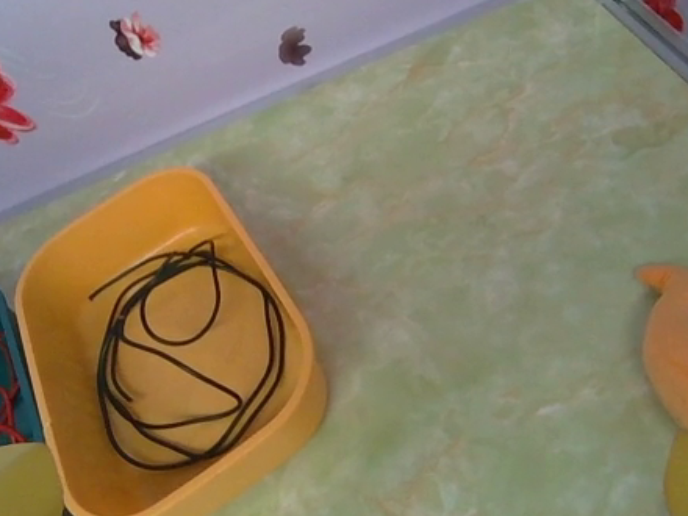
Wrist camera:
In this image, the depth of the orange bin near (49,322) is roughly 44.9 centimeters.
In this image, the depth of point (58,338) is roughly 44.5 centimeters.
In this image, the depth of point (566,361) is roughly 36.3 centimeters.
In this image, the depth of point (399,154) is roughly 49.5 centimeters.
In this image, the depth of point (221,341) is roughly 44.0 centimeters.
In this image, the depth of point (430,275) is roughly 42.3 centimeters.
